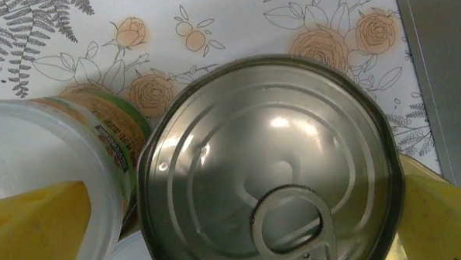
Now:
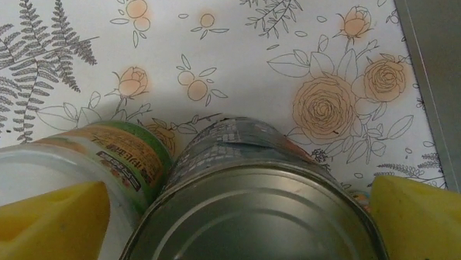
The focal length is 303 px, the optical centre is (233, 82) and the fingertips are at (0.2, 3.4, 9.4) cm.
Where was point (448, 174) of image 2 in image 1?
[434, 123]
